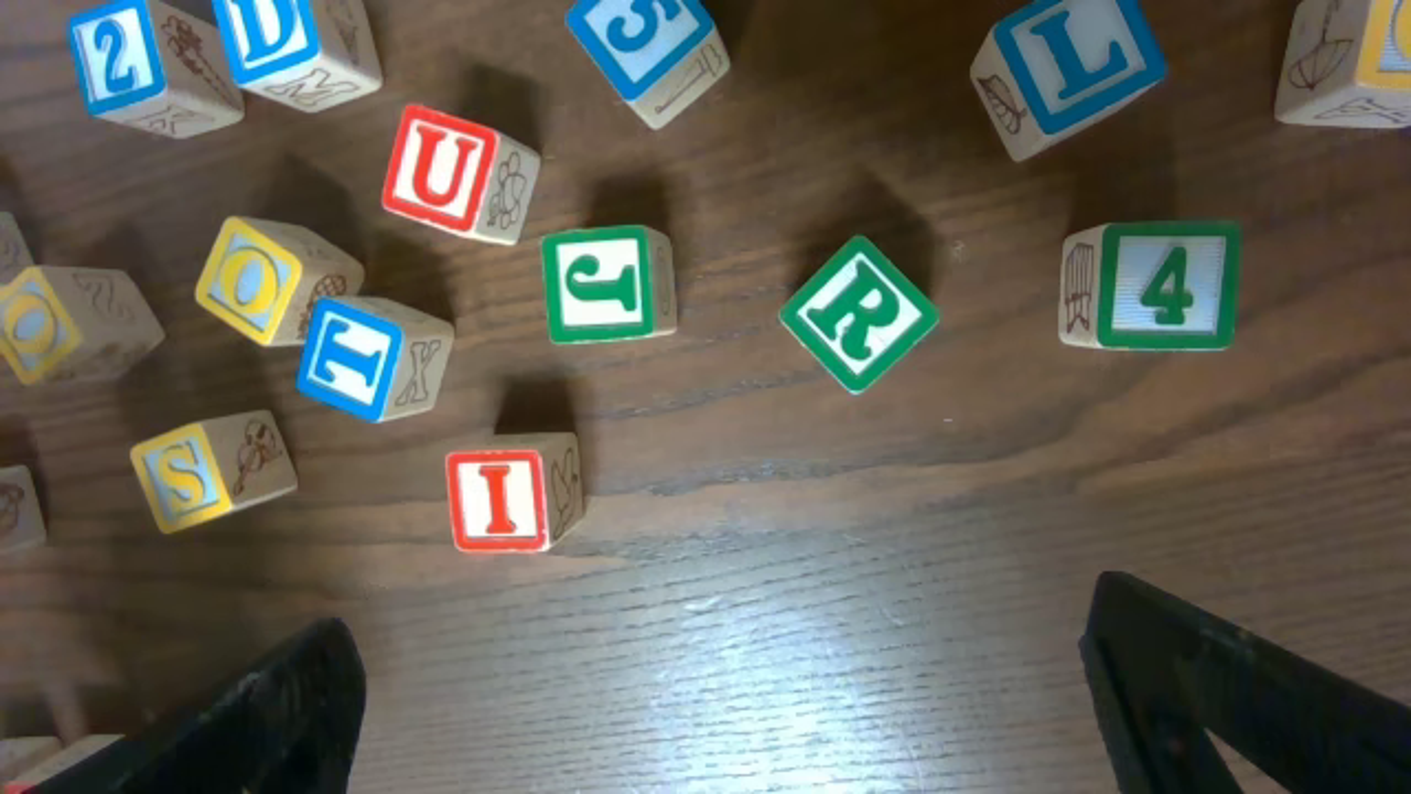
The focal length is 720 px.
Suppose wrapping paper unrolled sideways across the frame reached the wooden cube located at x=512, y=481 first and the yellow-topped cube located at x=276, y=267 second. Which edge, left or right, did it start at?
right
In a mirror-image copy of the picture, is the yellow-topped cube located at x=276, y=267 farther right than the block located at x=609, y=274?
yes
